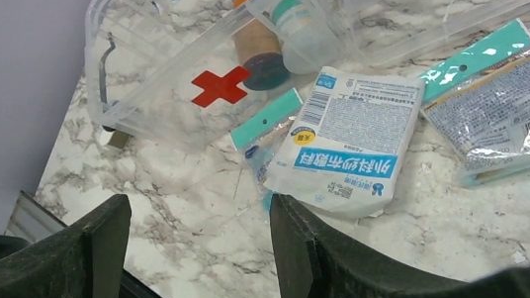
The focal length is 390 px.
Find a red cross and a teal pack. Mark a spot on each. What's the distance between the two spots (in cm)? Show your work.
Red cross: pixel (219, 87), depth ~ 33.7 cm
Teal pack: pixel (510, 39), depth ~ 25.0 cm
Difference across the image ~ 19.0 cm
Depth difference = 33.7 - 25.0 = 8.7 cm
Total distance = sqrt(difference across the image**2 + depth difference**2) = sqrt(19.0**2 + 8.7**2) = 20.9 cm
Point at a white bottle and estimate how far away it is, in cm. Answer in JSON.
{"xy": [310, 48], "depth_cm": 32.1}
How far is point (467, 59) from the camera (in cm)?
26.4
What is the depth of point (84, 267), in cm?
9.5
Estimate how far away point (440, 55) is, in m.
0.289
